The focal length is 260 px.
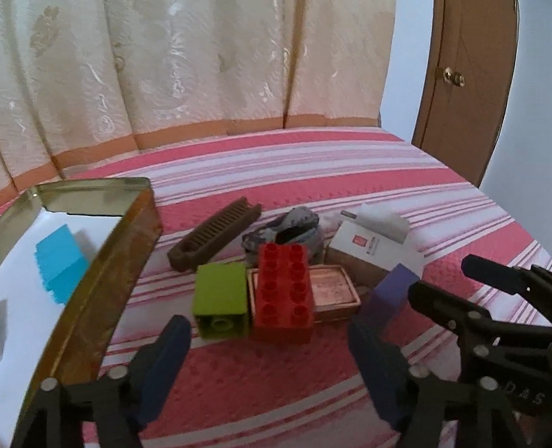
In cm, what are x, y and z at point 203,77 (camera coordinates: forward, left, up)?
(35.9, 11.3, 23.7)

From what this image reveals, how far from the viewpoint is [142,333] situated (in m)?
0.15

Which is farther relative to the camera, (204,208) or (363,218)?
(204,208)

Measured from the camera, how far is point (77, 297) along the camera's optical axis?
112 mm

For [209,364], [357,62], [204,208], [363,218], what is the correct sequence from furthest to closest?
[357,62]
[204,208]
[363,218]
[209,364]

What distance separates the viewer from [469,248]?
245 mm

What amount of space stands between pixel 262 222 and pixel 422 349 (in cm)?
17.8

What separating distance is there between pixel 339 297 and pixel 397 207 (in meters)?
0.18

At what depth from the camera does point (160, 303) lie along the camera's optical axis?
0.560 feet

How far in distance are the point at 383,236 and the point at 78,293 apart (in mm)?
224

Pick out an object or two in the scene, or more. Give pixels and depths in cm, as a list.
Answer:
- gold tin [122, 258]: 16.4 cm
- green brick [221, 299]: 14.3 cm
- red brick [285, 292]: 14.2 cm
- copper box [334, 292]: 16.7 cm
- brown comb [212, 235]: 21.6 cm
- blue block [60, 262]: 14.7 cm

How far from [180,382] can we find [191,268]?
0.09m

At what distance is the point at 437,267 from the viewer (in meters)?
0.22

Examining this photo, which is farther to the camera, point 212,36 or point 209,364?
point 212,36

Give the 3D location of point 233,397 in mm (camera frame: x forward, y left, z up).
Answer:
(123, 24, -98)

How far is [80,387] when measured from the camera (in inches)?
2.15

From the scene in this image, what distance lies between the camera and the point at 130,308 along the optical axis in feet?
0.54

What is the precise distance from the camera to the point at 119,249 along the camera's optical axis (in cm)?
15.9
